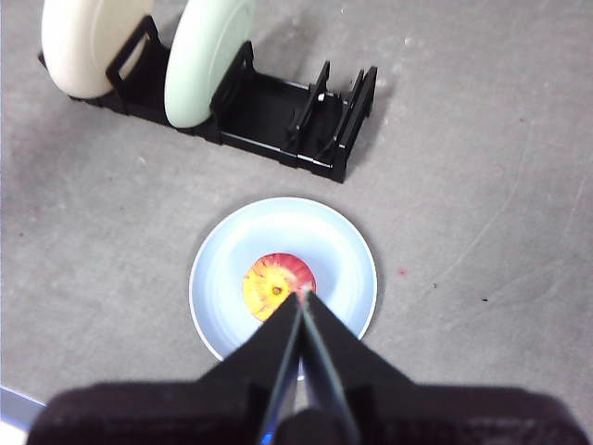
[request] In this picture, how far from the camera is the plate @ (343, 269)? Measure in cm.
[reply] Around 46.8 cm.
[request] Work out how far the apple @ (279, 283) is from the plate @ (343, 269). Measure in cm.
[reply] Around 9.5 cm.
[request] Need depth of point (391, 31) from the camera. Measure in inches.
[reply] It's 23.6 in away.
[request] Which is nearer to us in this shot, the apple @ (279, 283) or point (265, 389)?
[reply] Should be point (265, 389).
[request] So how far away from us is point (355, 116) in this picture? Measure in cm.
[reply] It's about 45.6 cm away.
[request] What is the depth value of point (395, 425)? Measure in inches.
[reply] Roughly 2.1 in from the viewpoint.
